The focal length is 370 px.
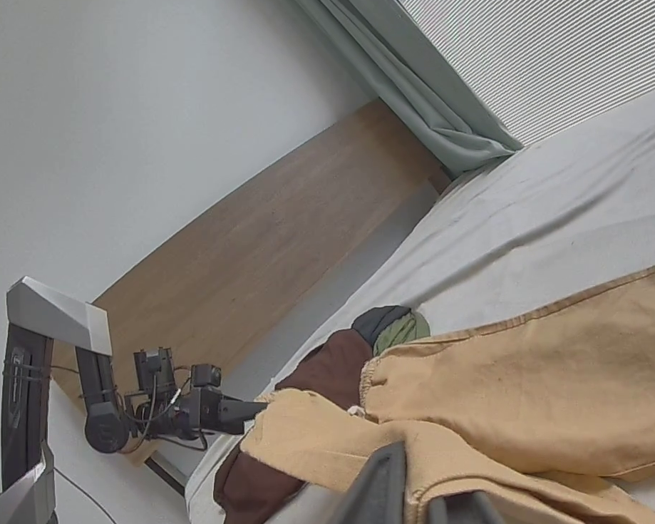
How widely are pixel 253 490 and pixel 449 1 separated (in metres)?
1.463

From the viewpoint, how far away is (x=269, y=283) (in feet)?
3.718

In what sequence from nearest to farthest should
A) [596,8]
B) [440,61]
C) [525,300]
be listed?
1. [525,300]
2. [596,8]
3. [440,61]

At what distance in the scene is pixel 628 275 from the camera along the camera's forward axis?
12.96 inches

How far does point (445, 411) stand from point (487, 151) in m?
1.092

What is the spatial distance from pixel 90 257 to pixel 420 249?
94.0 cm

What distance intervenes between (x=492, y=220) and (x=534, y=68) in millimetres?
639

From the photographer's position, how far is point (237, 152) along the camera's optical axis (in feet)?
3.984

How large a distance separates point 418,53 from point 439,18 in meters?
0.158

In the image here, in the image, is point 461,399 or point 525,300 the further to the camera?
point 525,300

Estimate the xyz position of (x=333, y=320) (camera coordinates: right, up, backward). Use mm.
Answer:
(13, -162, -1036)

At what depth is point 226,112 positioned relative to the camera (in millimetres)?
1220

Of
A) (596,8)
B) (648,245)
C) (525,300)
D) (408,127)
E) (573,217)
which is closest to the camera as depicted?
(648,245)

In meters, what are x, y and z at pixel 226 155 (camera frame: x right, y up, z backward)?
(-0.339, 0.344, -1.199)

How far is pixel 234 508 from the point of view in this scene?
576 millimetres

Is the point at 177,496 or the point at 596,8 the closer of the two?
the point at 596,8

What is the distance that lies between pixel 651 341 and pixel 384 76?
1.300 m

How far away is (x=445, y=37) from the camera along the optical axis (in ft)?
3.803

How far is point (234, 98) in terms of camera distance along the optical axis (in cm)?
123.7

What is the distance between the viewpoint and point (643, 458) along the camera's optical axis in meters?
0.177

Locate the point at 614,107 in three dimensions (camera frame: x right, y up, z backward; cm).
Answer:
(87.1, 49.3, -87.4)

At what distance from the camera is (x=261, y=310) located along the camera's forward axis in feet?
3.631

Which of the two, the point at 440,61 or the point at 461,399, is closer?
the point at 461,399
